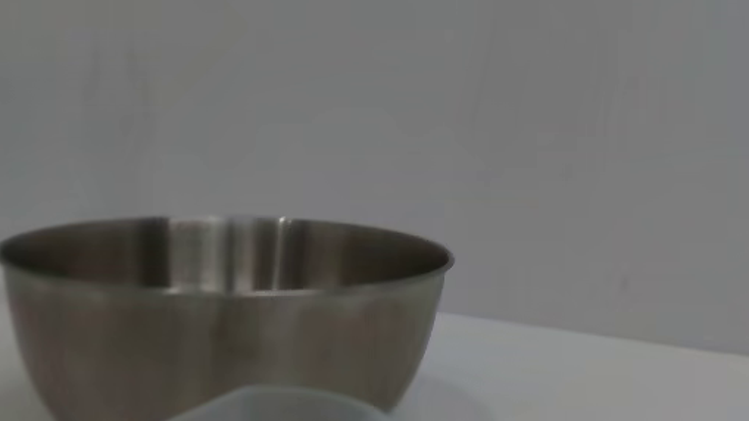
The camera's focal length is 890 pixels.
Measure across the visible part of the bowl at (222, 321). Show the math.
Real size ≈ 20.0 cm
Edge pixels: (19, 349), (444, 283)
Size in pixels = sqrt((444 - 19)^2 + (349 - 283)^2) = 430 px
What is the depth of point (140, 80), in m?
0.81
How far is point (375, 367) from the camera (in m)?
0.41
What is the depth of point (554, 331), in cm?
67.6
